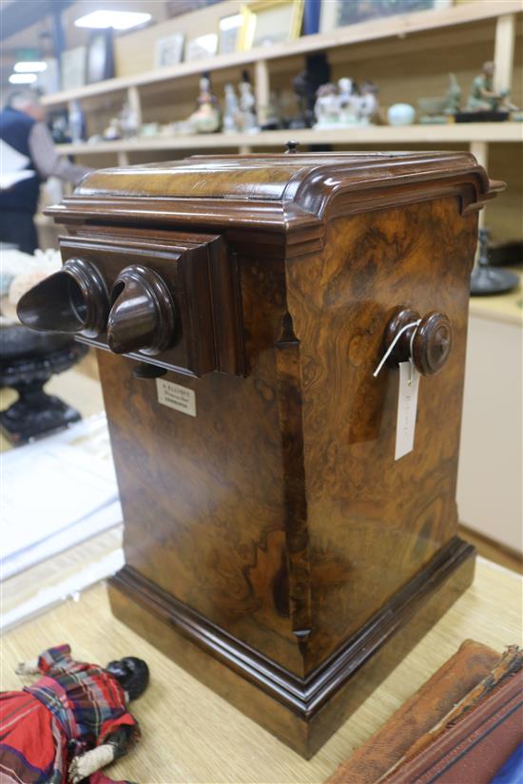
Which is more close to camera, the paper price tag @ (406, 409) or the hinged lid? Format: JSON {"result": "hinged lid"}
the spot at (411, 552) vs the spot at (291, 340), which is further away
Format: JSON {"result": "spot at (411, 552)"}
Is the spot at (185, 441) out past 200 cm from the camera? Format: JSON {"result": false}
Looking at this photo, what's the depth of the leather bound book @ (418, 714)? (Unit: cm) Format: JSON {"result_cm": 65.5}
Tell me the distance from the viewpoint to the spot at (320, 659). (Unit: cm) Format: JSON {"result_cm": 68.8}
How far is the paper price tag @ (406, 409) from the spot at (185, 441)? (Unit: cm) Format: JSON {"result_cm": 16.9}
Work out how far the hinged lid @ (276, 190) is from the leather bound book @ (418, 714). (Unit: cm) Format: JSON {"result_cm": 37.6}
